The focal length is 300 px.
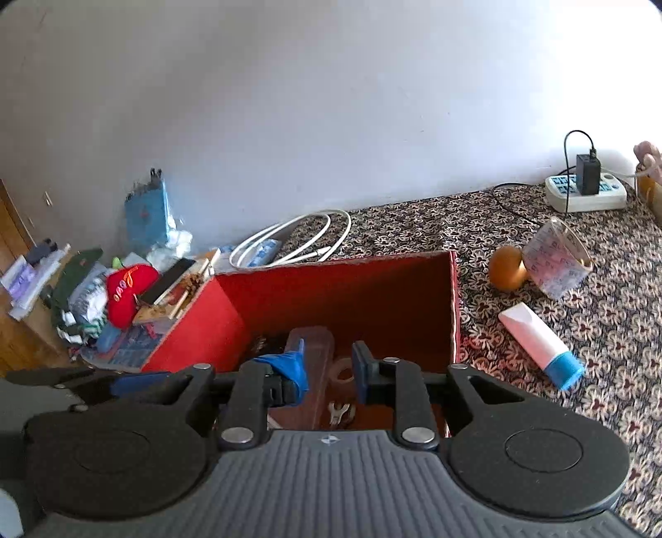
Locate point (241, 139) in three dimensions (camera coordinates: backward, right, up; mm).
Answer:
(-662, -208, 308)

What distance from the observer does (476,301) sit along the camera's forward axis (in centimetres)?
35.8

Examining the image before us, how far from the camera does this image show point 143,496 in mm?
34

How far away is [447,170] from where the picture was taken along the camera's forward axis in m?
0.579

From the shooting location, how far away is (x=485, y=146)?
523 mm

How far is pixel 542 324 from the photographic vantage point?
27.0 cm

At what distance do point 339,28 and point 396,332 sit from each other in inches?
21.68

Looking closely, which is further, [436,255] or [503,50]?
[503,50]

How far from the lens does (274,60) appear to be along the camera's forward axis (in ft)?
1.740

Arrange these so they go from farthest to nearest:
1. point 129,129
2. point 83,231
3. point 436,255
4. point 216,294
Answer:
point 83,231 > point 129,129 > point 216,294 > point 436,255

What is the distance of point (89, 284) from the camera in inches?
24.16

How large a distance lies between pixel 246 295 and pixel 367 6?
0.554m

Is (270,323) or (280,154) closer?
(270,323)

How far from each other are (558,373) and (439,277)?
0.156 metres

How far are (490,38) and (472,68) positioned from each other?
77 mm

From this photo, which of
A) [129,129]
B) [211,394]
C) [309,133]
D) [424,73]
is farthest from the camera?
[129,129]

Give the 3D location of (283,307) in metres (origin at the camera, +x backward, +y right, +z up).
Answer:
(-0.367, -0.056, -0.045)

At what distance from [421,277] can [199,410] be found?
0.804 ft

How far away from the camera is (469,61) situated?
1.416 feet

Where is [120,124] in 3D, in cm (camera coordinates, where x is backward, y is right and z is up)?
(-71.0, -64.5, 44.9)

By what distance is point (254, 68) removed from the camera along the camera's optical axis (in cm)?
55.0

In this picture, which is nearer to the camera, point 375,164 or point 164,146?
point 375,164

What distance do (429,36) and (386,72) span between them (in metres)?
0.116
